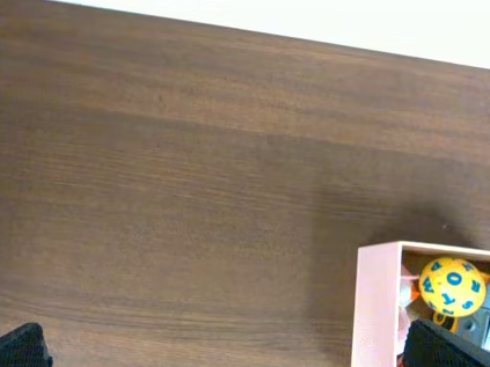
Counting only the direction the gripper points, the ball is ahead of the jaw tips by 25.3 cm.
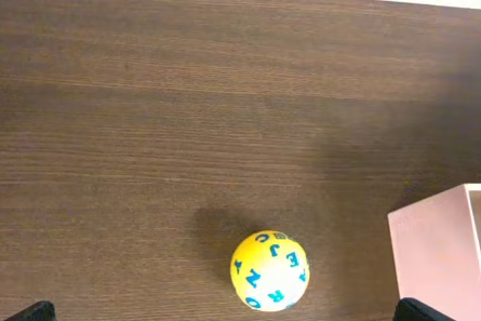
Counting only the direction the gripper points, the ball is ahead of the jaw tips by 14.7 cm.
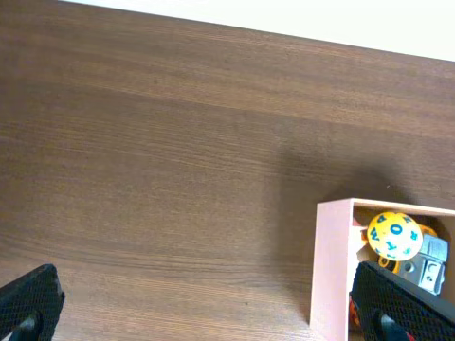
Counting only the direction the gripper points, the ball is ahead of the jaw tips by 25.3 cm.
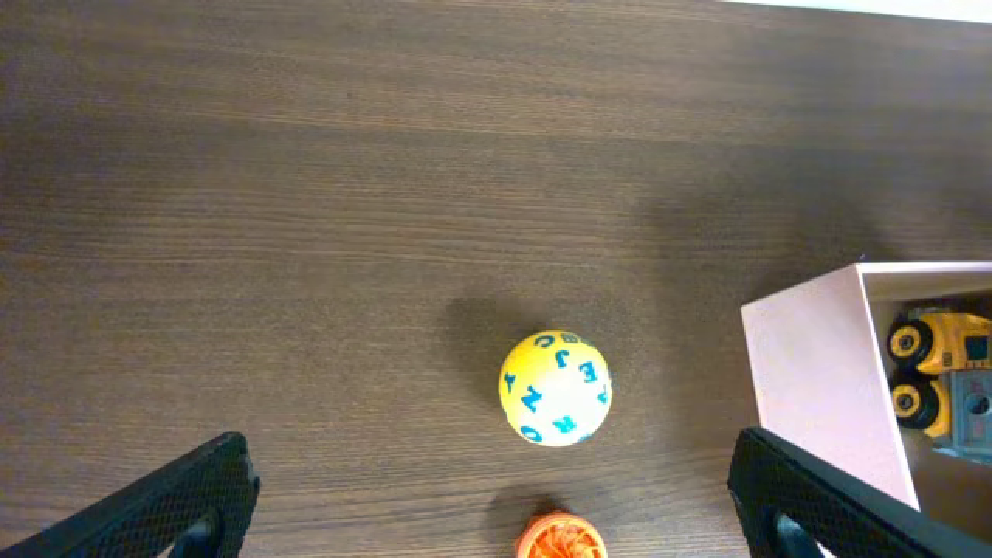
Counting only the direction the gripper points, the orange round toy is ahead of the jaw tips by 12.3 cm.
